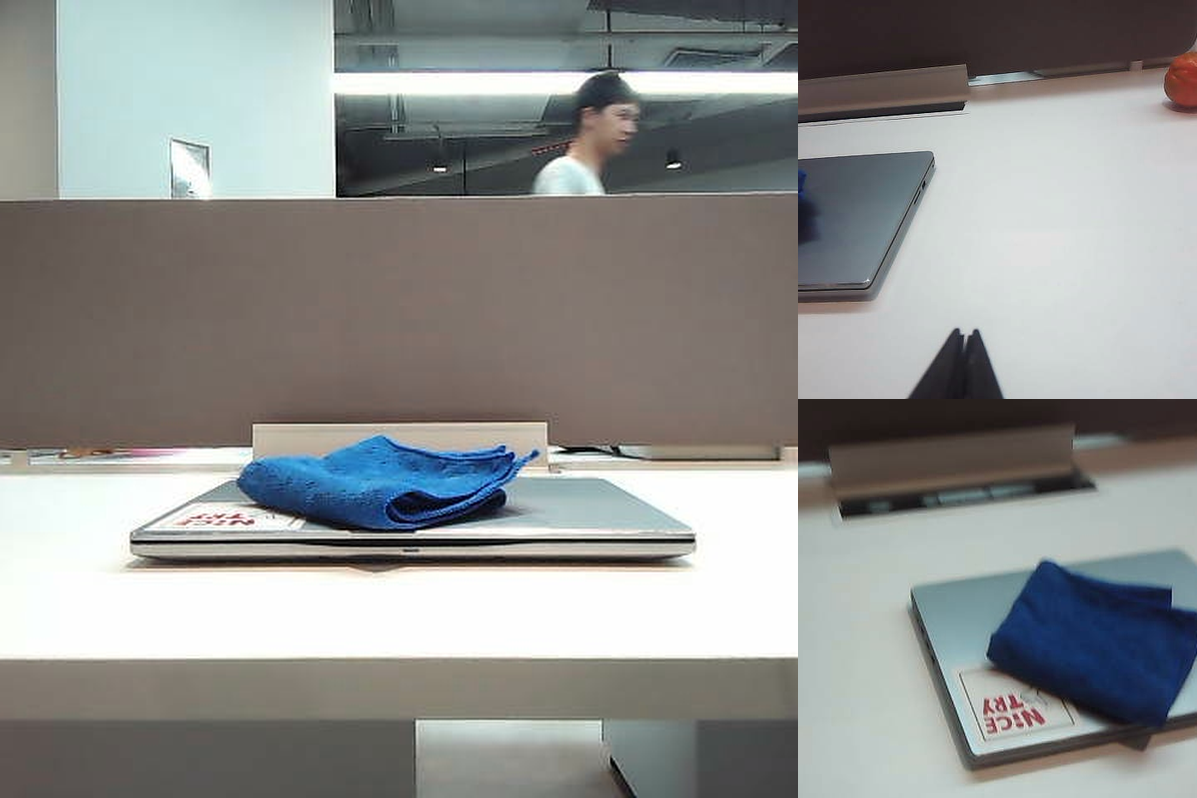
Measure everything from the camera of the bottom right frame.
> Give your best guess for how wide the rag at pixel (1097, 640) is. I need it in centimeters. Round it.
Around 16 centimeters, I'd say.
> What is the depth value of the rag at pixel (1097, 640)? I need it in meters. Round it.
0.49 meters.
